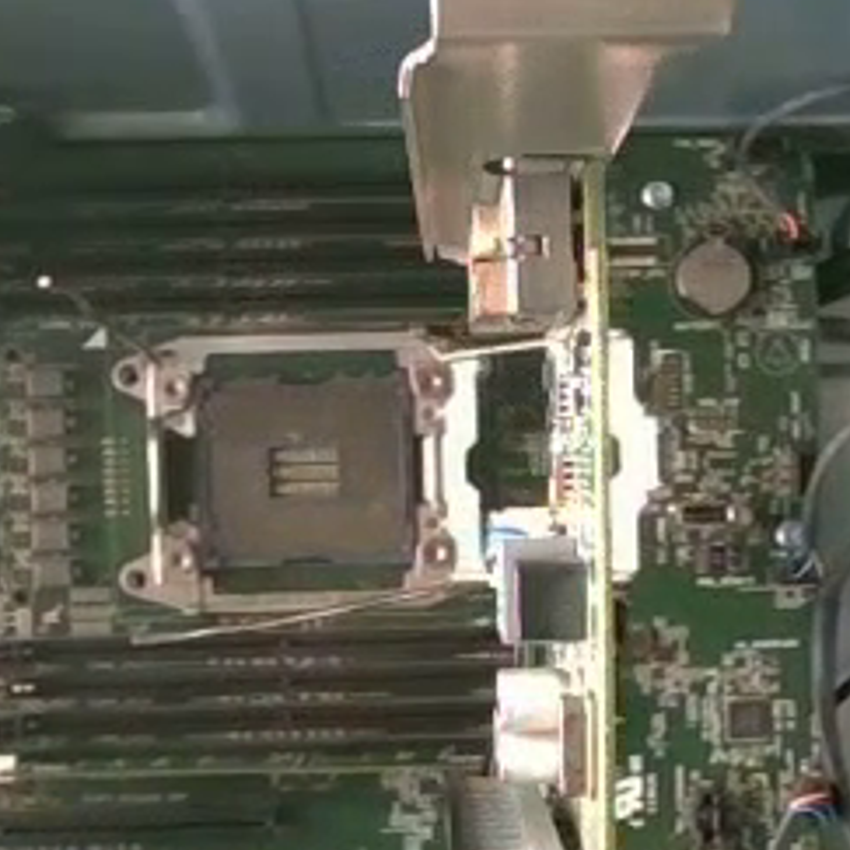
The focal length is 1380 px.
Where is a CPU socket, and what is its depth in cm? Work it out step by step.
Pixel: (306, 452)
Endpoints: (147, 475), (462, 466)
Apparent span = √((462 - 147)² + (475 - 466)²) = 315 px
Physical span ≈ 8.5 cm
Distance from the camera = focal length × physical span / apparent span = 1380 × 8.5 / 315 = 37.2 cm
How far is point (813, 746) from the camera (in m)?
0.389
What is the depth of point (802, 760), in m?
0.389
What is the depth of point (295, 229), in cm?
37.6
